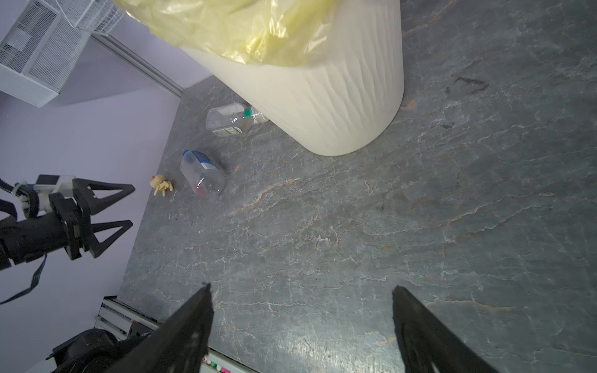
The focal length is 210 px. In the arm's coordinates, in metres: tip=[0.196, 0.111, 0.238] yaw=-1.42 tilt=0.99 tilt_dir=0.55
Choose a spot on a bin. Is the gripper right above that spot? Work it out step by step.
Bin: pixel (323, 96)
Going straight down, the gripper lands at: (388, 283)
Offset right in the image: about -0.015 m
Offset up in the image: about 0.182 m
Image right, in the arm's axes = (cos(yaw), sin(yaw)) = (cos(-1.42), sin(-1.42)) = (0.150, -0.989)
Image up, in the arm's axes = (-sin(yaw), cos(yaw)) = (0.989, 0.150)
Move = offset right * image right + offset up * image up = -0.015 * (0.150, -0.989) + 0.182 * (0.989, 0.150) = (0.178, 0.042) m
Target = tip + move = (0.196, 0.111) + (0.178, 0.042) = (0.374, 0.153) m
Length of the move = sqrt(0.178^2 + 0.042^2) = 0.183 m
Lined up (within 0.02 m)? 0.183 >= 0.02, so no
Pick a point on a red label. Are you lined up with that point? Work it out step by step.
Red label: pixel (203, 193)
Going straight down, the gripper lands at: (388, 283)
Offset right in the image: about -0.369 m
Offset up in the image: about 0.176 m
Image right, in the arm's axes = (cos(yaw), sin(yaw)) = (cos(-1.42), sin(-1.42)) = (0.150, -0.989)
Image up, in the arm's axes = (-sin(yaw), cos(yaw)) = (0.989, 0.150)
Move = offset right * image right + offset up * image up = -0.369 * (0.150, -0.989) + 0.176 * (0.989, 0.150) = (0.119, 0.391) m
Target = tip + move = (0.196, 0.111) + (0.119, 0.391) = (0.315, 0.502) m
Length of the move = sqrt(0.119^2 + 0.391^2) = 0.409 m
Lined up (within 0.02 m)? 0.409 >= 0.02, so no
